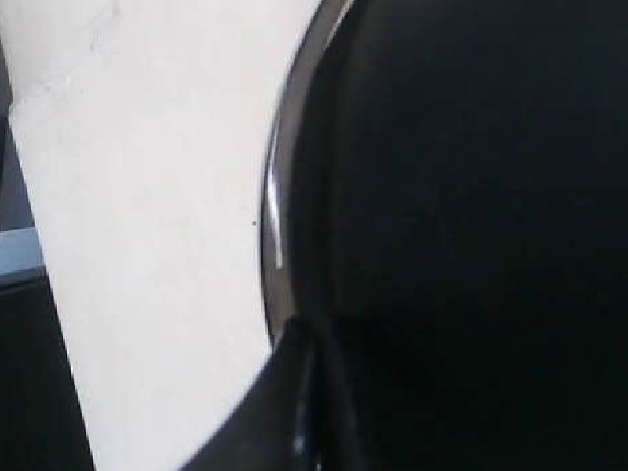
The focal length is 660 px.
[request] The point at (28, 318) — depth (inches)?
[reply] The point at (28, 318) sits about 16.1 in away.
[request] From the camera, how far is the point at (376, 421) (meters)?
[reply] Somewhere near 0.084 m.
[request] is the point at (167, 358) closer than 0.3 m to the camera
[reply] No
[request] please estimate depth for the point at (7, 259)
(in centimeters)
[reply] That's 41.4 cm.
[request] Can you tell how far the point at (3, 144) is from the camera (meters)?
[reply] 0.424 m or so.
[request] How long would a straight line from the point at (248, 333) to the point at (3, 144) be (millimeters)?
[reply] About 196 mm, straight-line.
